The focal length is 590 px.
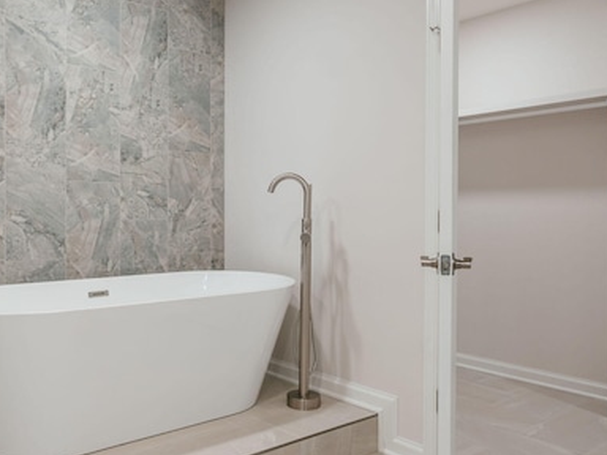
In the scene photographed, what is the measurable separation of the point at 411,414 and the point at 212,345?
3.17ft

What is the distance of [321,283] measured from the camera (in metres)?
3.18

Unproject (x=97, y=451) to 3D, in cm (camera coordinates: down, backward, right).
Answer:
(90, -225, -83)

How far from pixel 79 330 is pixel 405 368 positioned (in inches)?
58.7

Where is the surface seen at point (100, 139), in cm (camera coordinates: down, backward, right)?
(-49, -325, -114)

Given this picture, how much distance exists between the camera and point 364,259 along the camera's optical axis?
296cm

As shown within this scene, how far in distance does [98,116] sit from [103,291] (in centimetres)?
99

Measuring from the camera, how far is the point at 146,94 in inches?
136

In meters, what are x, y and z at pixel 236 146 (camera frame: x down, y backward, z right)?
(-0.51, -3.78, -0.43)

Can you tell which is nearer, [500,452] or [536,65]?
[500,452]

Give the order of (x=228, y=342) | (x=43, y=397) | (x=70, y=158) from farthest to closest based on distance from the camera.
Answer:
1. (x=70, y=158)
2. (x=228, y=342)
3. (x=43, y=397)

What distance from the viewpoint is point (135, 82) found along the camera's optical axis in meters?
3.41

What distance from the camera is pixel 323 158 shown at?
318 cm

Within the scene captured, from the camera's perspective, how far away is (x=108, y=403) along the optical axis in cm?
225

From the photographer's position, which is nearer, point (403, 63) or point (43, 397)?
point (43, 397)

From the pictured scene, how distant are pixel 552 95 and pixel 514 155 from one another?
1.48 feet

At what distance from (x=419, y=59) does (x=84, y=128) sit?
1.78 m

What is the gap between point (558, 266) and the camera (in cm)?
398

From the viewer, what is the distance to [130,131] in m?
3.38

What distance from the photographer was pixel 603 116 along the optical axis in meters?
3.81

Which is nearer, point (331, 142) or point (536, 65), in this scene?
point (331, 142)

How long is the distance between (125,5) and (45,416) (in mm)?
2361

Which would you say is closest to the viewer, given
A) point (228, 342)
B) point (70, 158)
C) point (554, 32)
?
point (228, 342)
